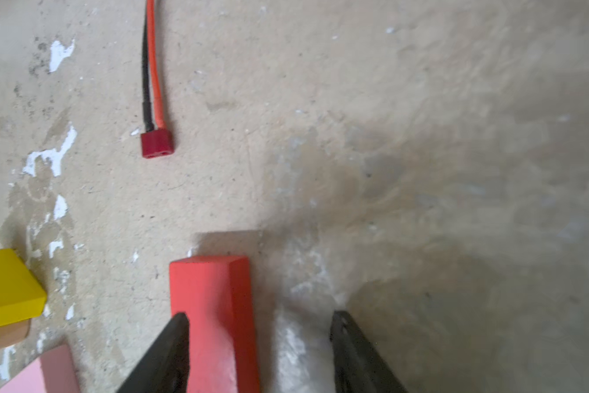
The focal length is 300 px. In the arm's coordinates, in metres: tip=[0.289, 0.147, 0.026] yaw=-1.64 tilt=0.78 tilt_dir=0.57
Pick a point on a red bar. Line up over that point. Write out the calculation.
Red bar: pixel (213, 310)
Going straight down, the gripper lands at: (280, 313)
Offset right in the picture ≈ -0.019 m
Offset up in the picture ≈ 0.003 m
Picture right, in the arm's axes = (cos(yaw), sin(yaw)) = (cos(-1.64), sin(-1.64)) = (-0.069, -0.998)
Picture up, in the arm's axes = (-sin(yaw), cos(yaw)) = (0.998, -0.069)
Move = offset right · picture right + offset up · picture up = -0.019 · (-0.069, -0.998) + 0.003 · (0.998, -0.069) = (0.004, 0.019) m
Goal = tip + move = (0.289, 0.147) + (0.004, 0.019) = (0.293, 0.166) m
Distance to move = √(0.004² + 0.019²) = 0.019 m
Lined up before the move (within 0.02 m)? 0.019 < 0.02, so yes
